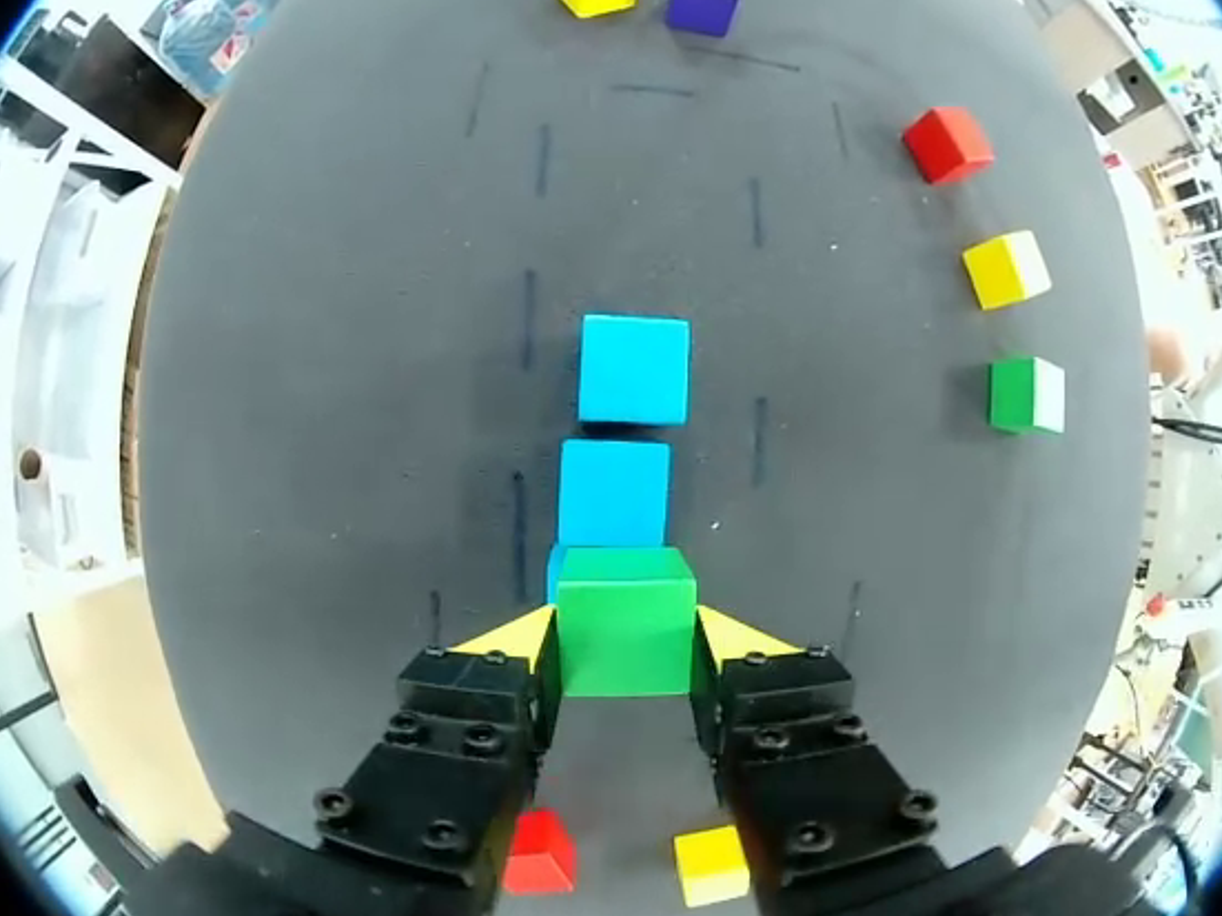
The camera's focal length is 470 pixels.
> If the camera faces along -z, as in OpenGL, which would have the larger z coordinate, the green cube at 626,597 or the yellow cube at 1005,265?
the green cube
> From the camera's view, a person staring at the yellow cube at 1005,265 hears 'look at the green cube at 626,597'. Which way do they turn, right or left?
left
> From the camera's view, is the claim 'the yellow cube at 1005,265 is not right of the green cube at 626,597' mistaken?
yes
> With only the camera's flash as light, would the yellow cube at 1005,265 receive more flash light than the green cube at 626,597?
no
